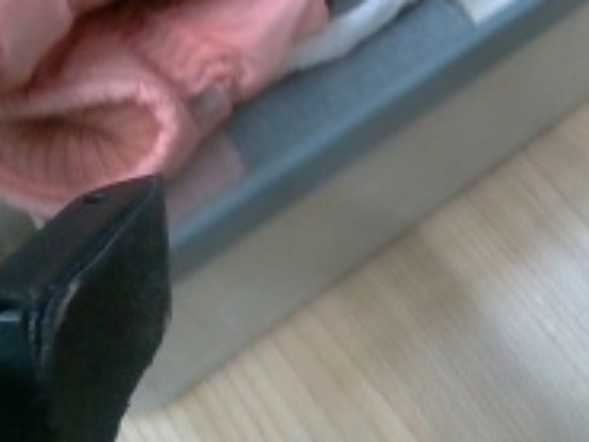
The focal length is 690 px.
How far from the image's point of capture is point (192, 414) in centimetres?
22.8

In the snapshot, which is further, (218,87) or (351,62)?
(351,62)

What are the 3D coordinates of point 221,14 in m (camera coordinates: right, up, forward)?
(-0.021, 0.062, 0.208)

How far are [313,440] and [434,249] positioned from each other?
0.074m

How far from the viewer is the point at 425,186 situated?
216 millimetres

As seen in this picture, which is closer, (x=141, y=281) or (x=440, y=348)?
(x=141, y=281)

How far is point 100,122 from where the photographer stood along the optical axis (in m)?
0.196

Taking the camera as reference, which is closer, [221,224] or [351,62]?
[221,224]

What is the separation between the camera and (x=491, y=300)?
8.76 inches

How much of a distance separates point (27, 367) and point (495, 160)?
0.199m

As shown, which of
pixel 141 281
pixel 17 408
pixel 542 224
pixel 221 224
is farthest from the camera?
pixel 542 224

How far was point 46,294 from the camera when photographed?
0.221ft

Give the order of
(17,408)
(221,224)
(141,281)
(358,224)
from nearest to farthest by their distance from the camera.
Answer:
(17,408) < (141,281) < (221,224) < (358,224)

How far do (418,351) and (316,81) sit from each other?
9.9 centimetres

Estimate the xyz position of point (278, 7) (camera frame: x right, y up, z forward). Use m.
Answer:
(-0.004, 0.065, 0.209)

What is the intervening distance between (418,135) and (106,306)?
0.410 feet

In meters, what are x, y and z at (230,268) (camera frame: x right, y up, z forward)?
(-0.016, -0.012, 0.181)

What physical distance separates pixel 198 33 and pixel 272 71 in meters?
0.026

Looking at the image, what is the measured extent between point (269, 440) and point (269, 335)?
0.110 ft

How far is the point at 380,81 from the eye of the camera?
9.50 inches

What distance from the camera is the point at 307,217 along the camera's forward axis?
7.24 inches

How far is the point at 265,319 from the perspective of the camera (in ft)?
0.726

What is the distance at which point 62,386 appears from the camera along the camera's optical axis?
2.69 inches
